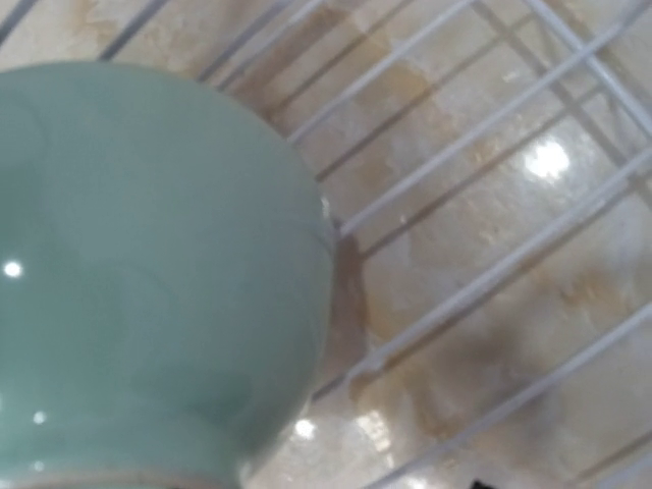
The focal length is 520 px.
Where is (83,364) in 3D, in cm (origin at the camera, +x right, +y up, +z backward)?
(-3.5, -1.7, -7.1)

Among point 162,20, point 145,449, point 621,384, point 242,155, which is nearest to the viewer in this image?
point 145,449

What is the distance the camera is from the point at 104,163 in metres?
0.080

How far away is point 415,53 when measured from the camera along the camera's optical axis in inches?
6.20

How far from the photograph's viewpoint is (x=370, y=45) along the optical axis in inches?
6.41

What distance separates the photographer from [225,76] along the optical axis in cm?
18.2

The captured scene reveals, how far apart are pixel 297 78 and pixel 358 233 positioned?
0.057 m

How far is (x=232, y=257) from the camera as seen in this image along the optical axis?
0.086 metres

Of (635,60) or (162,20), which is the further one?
(162,20)

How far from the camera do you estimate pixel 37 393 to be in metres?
0.068

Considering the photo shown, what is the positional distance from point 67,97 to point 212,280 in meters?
0.041

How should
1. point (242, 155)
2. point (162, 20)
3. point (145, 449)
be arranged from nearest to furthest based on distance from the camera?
point (145, 449) < point (242, 155) < point (162, 20)

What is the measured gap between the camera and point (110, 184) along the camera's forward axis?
0.079 meters

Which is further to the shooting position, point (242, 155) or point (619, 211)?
point (619, 211)

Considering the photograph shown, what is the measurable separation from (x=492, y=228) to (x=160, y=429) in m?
0.108

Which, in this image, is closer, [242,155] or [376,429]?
[242,155]

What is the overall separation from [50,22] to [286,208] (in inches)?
7.92

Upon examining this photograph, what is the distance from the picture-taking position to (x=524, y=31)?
0.477 ft

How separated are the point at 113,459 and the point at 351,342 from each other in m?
0.099

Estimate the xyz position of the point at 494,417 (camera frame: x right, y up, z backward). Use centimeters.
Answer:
(5.0, -5.0, -14.2)

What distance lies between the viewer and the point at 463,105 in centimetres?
15.1

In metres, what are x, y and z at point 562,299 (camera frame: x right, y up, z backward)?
(0.068, -0.015, -0.138)

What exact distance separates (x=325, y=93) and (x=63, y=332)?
0.400 feet
